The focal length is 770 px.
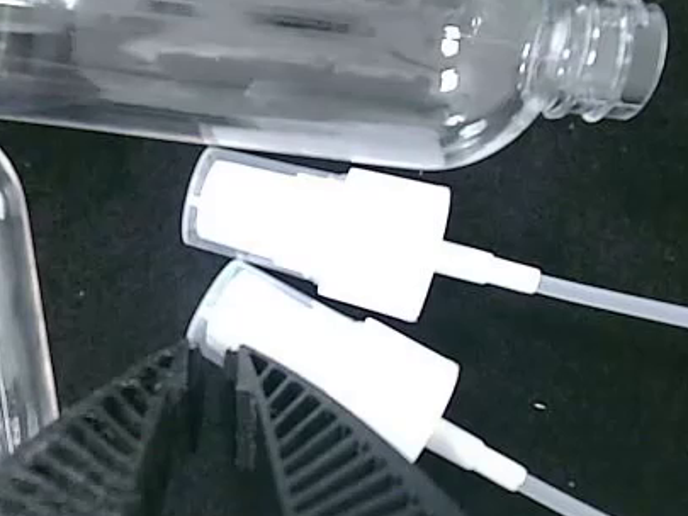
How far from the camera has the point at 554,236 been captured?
0.539 ft

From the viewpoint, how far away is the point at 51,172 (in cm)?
15.2

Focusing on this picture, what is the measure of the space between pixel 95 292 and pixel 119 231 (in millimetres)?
14

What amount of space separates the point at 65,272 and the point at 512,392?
9.4cm

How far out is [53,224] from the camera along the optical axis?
15.2 cm

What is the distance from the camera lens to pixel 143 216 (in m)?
0.151

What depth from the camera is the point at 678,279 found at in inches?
6.56

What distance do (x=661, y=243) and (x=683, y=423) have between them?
3.6cm

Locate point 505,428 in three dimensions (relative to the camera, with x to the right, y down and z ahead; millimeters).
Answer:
(32, 34, 161)

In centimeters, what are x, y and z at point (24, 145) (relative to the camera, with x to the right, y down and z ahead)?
(-6.5, -2.3, 15.2)

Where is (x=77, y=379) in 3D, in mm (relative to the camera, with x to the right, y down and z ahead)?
(-54, 25, 151)

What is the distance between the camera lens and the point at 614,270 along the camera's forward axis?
0.165 m

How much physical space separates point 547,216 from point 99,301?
93 millimetres

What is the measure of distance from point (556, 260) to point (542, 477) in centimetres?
4.4

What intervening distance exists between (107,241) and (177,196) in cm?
1.7

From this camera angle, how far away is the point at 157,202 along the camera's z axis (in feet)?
0.504

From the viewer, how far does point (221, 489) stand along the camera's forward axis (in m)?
0.156

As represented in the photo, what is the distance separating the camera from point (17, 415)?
13.5 centimetres
